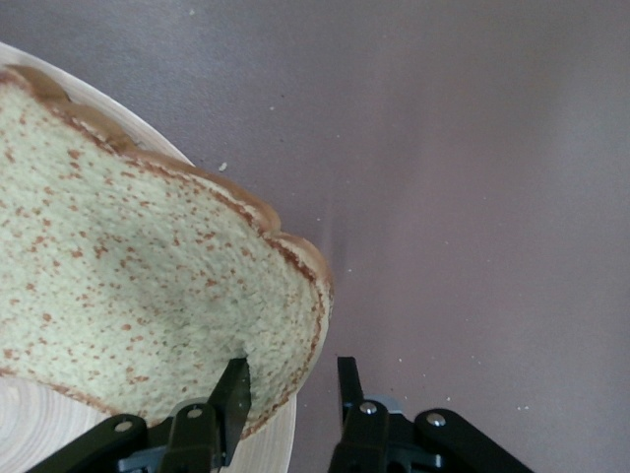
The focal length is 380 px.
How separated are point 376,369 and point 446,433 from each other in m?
0.120

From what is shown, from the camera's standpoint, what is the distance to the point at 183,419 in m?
0.113

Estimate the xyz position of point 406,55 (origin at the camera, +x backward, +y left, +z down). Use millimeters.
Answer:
(-202, -47, -97)

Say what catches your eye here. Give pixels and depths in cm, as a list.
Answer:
- bread [149, 297]: 13.8 cm

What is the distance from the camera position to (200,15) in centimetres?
17.7

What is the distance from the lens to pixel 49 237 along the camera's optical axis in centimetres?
13.1

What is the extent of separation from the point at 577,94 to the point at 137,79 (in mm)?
248

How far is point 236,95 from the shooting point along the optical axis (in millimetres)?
185

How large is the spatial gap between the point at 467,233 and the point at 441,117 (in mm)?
68

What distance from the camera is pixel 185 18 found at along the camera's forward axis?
176 millimetres

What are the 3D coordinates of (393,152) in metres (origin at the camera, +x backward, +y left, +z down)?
(-0.207, -0.041, -0.046)

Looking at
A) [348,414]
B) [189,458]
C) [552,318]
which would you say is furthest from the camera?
[552,318]

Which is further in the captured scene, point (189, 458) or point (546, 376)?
point (546, 376)

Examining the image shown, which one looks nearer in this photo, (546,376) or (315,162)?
(315,162)

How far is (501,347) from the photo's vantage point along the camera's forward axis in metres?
0.238

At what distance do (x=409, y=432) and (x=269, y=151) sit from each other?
0.455ft

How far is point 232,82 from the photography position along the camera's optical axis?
0.184m

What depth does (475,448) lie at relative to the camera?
9.5cm
